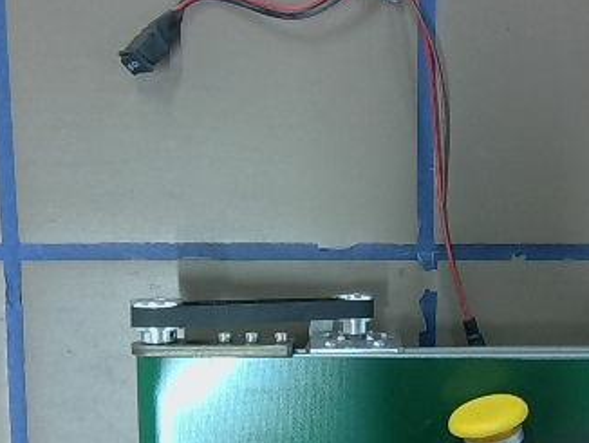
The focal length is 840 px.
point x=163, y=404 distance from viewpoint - 0.419 m
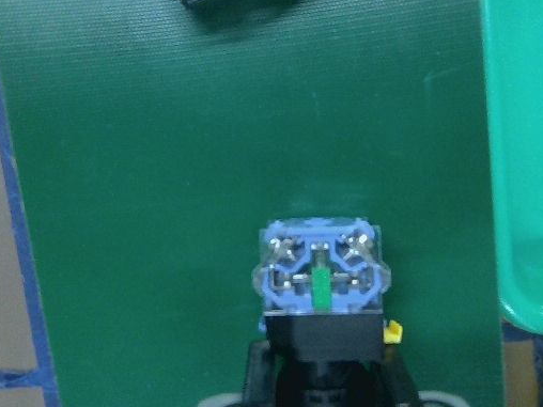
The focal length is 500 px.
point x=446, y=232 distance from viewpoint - 0.158 m
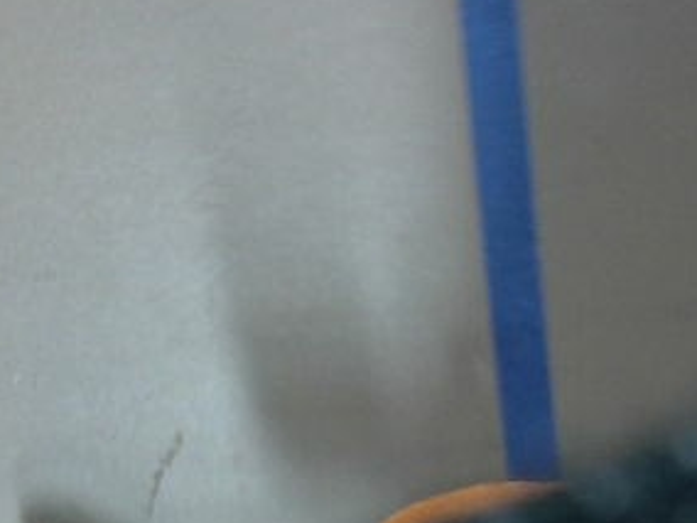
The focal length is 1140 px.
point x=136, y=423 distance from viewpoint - 0.216 m
